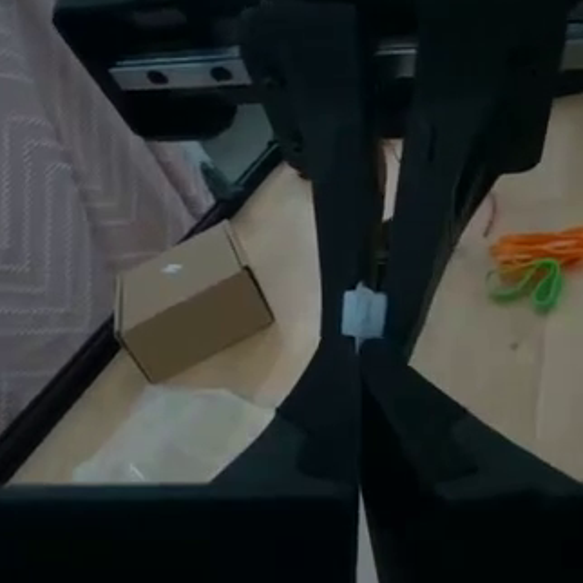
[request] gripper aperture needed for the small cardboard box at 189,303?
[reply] Looks like 10.4 cm.
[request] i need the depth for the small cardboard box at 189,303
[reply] Looks like 41.2 cm.
